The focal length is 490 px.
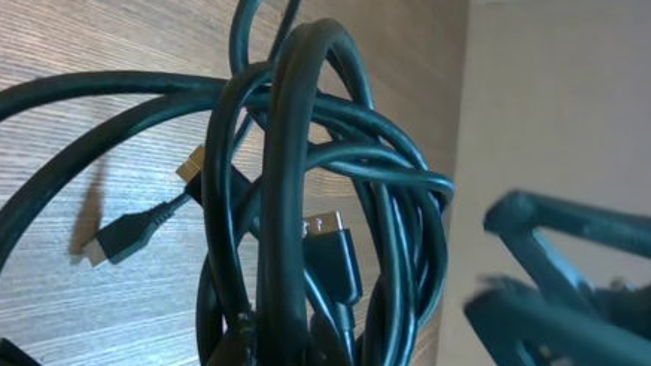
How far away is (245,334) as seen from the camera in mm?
80

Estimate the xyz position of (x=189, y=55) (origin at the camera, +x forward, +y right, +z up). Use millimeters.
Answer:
(309, -89, 84)

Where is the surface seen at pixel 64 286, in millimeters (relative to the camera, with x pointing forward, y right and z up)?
(247, -139, -55)

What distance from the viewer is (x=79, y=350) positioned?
258 mm

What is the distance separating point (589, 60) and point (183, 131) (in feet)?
2.37

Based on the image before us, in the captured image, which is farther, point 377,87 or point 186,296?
point 377,87

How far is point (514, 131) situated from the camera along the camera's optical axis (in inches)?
33.24

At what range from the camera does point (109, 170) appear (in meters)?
0.26

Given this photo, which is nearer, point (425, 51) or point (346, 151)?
point (346, 151)

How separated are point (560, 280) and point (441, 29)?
64.7cm

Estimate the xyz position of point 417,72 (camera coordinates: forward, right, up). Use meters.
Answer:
(0.677, 0.126, 0.154)

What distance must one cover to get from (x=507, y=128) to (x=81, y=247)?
75.5 cm

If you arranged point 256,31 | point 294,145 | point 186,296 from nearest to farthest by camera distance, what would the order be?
1. point 294,145
2. point 186,296
3. point 256,31

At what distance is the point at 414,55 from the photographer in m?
0.66

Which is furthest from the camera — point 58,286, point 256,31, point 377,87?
point 377,87

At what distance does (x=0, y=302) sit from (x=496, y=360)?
217mm

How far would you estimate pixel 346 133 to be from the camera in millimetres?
139

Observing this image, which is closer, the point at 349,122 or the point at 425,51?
the point at 349,122

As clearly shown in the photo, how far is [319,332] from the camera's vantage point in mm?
83

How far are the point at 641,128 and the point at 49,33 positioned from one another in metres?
0.81

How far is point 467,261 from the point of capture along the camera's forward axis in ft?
2.86

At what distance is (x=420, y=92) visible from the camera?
2.286ft

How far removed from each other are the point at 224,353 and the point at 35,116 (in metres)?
0.20
